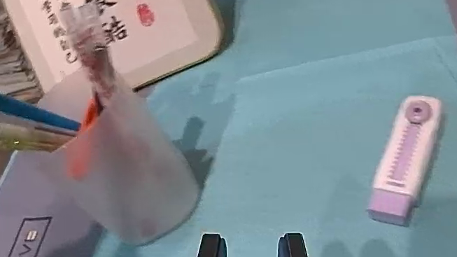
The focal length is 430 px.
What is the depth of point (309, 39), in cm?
33.3
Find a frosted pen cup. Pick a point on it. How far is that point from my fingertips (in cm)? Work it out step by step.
Where the fingertips would meet: at (256, 253), depth ≈ 12.9 cm
Frosted pen cup: at (125, 173), depth ≈ 22.6 cm
Ahead = object depth − fingertip depth = 22.6 − 12.9 = 9.7 cm
Right of the fingertips ≈ -7.0 cm
Down from the fingertips ≈ -1.6 cm
Distance = √(ahead² + right² + down²) = √(9.7² + (-7.0)² + (-1.6)²) = 12.1 cm
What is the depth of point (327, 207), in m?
0.231
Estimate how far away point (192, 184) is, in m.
0.269
